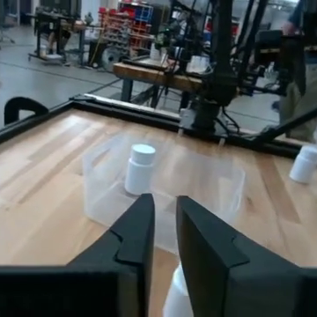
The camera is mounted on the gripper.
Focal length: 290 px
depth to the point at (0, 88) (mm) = 3830
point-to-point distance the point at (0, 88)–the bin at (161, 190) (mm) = 4142
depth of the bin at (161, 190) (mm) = 481
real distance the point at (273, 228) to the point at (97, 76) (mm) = 4634
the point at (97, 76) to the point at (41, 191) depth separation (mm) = 4256
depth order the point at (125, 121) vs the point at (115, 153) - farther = point at (125, 121)
